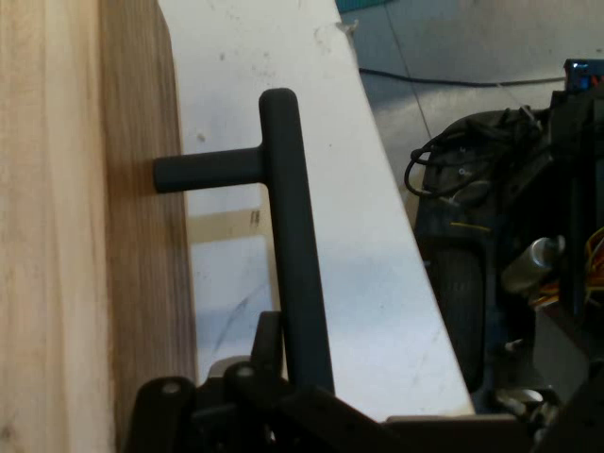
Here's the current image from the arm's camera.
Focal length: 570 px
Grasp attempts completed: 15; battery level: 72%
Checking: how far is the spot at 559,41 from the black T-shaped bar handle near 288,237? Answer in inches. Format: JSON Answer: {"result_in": 39.8}
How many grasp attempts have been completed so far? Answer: So far, 15 grasp attempts have been completed.
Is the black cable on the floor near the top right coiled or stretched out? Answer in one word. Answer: Stretched
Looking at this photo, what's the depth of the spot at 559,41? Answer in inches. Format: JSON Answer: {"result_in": 40.0}
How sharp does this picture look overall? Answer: The picture is a little soft and grainy rather than crisp.
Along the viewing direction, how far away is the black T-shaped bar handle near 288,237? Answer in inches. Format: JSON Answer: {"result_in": 7.1}
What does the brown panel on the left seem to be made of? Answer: Wood or wood-look laminate
